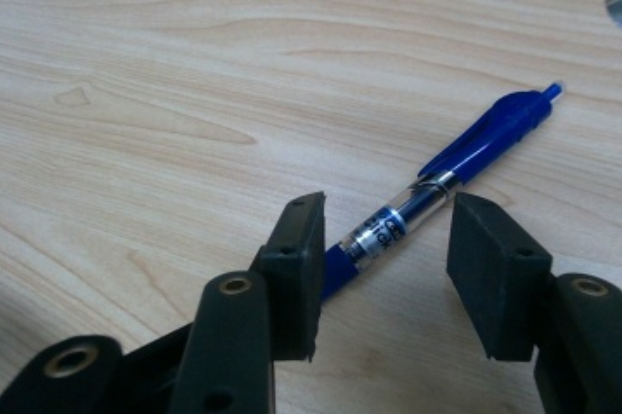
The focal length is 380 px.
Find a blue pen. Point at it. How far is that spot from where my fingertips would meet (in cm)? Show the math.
Where the fingertips would meet: at (381, 229), depth ~ 11.2 cm
Blue pen: at (518, 111), depth ~ 12.6 cm
Ahead = object depth - fingertip depth = 12.6 - 11.2 = 1.4 cm
Right of the fingertips ~ 4.8 cm
Down from the fingertips ~ -3.9 cm
Straight-line distance = sqrt(ahead**2 + right**2 + down**2) = sqrt(1.4**2 + 4.8**2 + (-3.9)**2) = 6.3 cm
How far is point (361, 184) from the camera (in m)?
0.135
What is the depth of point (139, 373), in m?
0.062
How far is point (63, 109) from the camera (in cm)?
17.8
